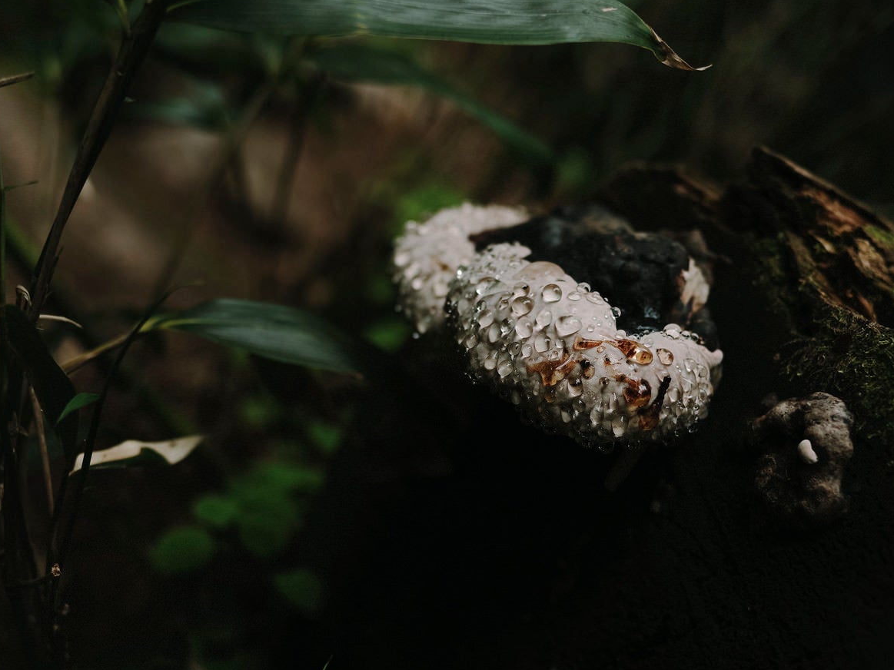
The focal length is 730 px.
What's the depth to the thin plant stem at <100, 128>, in millimetres? Answer in JSON.
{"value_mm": 193}

Give me the range from the camera to the pale fallen leaf at <139, 448>. Measure in millimetres. Answer in JSON.
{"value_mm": 243}

need distance the white shelf mushroom at <551, 335> to the point at <584, 591>
Measure in millimetres. Answer in JSON.
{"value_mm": 97}

